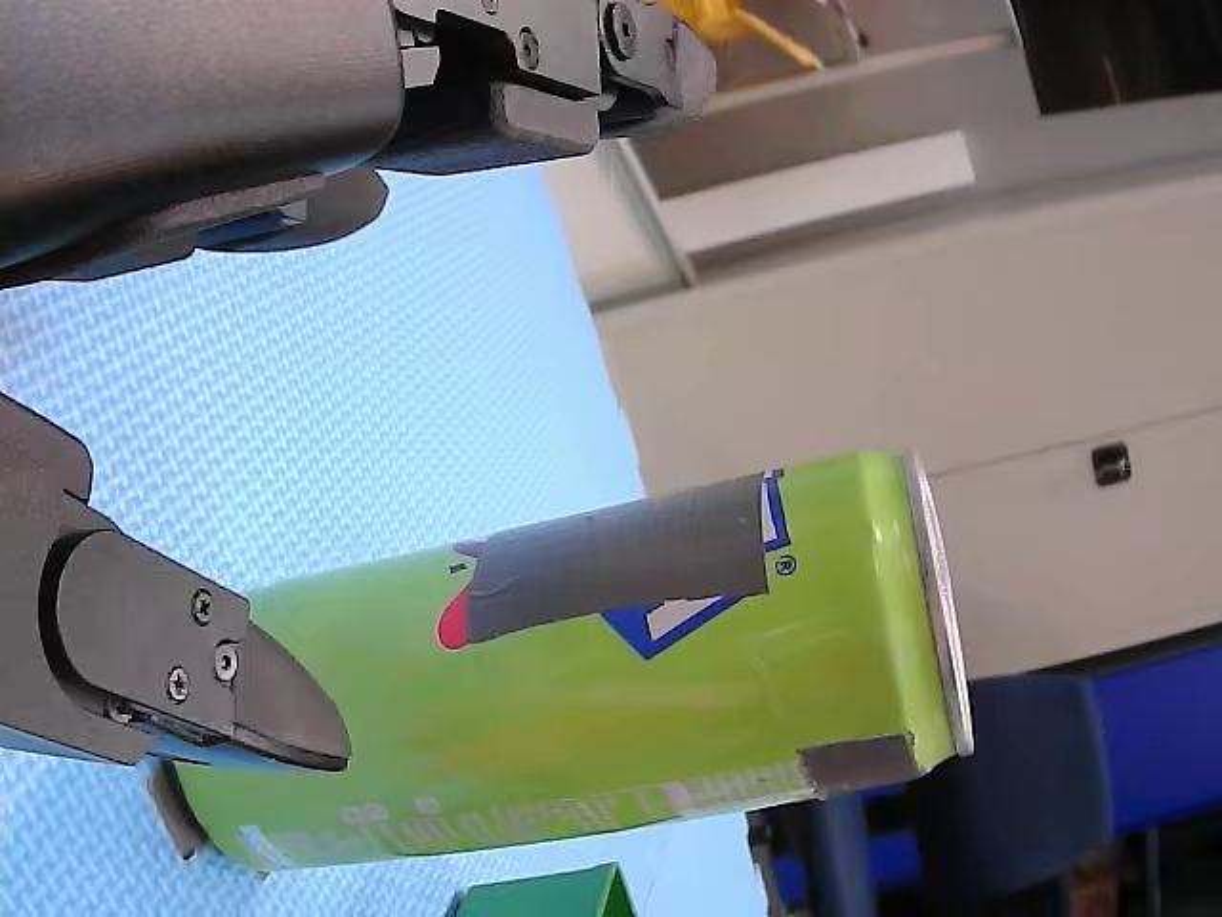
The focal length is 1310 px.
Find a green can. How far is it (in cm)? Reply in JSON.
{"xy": [736, 644], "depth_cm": 19.0}
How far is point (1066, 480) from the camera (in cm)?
229.0
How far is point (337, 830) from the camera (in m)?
0.219
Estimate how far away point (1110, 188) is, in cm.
214.7
